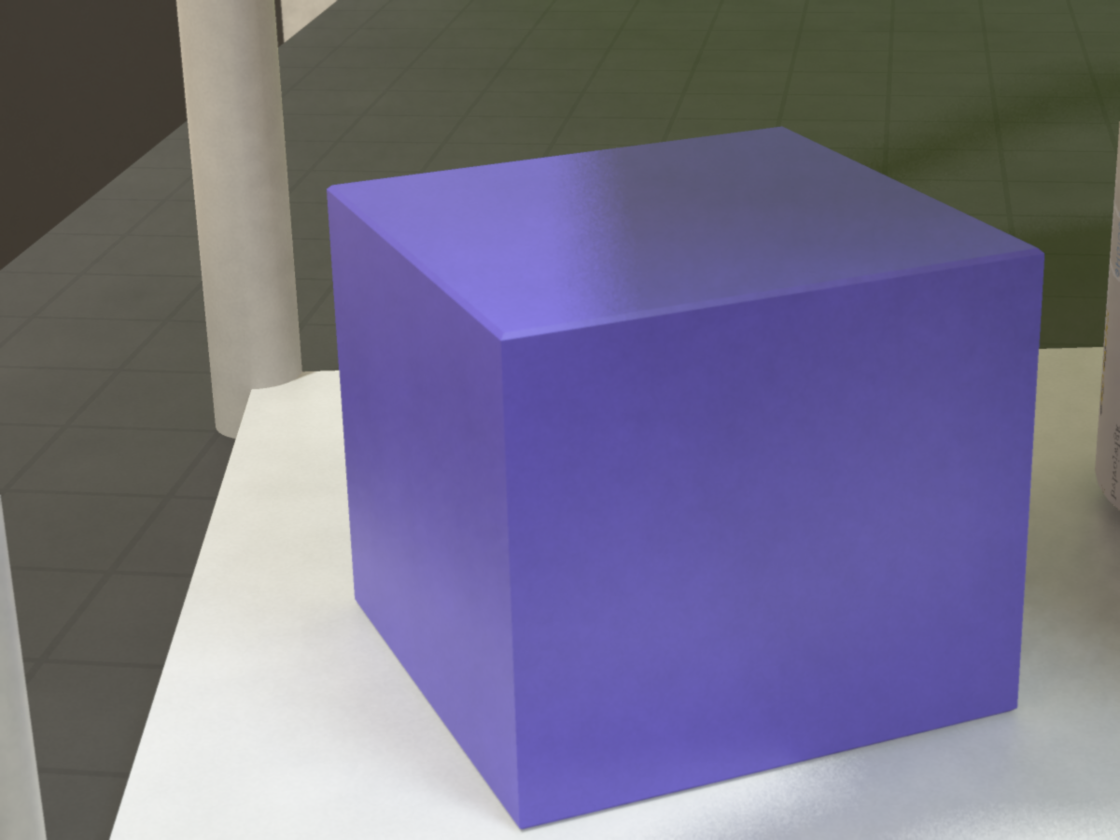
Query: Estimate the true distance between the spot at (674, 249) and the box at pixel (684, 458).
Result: That's roughly 0.036m.
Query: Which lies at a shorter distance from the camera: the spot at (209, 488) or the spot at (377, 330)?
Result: The spot at (377, 330) is closer to the camera.
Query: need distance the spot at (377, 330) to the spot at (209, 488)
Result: Best guess: 0.142m.
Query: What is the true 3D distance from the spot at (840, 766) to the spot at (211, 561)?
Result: Looks like 0.140m.
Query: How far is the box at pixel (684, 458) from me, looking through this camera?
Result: It's 0.321m away.
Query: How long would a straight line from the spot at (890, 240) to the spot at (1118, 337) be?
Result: I'd say 0.095m.
